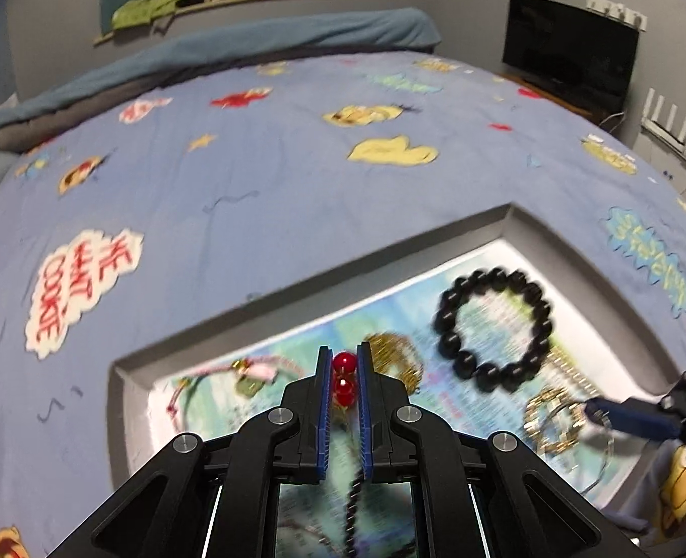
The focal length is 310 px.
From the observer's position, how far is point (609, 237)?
230mm

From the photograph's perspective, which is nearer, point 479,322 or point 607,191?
point 479,322

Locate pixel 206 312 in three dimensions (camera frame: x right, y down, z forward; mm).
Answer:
(-92, 22, 194)

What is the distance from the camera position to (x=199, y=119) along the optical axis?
458 mm

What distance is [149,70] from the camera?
25.01 inches

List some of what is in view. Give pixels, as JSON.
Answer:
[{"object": "red bead strand", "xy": [345, 383]}]

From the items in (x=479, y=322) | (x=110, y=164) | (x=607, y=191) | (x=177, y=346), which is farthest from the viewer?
(x=110, y=164)

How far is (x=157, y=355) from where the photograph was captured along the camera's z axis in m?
0.15

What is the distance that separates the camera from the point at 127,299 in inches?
7.90

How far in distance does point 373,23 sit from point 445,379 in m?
1.14

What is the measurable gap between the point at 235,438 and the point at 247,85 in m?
0.74

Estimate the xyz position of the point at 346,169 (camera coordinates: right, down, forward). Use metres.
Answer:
(0.003, -0.112, 0.305)

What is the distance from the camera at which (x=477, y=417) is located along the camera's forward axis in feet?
0.46

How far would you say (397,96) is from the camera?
1.612ft

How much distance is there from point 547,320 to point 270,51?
101.7 cm

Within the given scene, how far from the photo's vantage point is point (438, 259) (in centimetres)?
20.3

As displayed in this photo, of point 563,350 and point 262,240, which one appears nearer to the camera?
point 563,350

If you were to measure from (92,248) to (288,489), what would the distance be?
29.0 centimetres
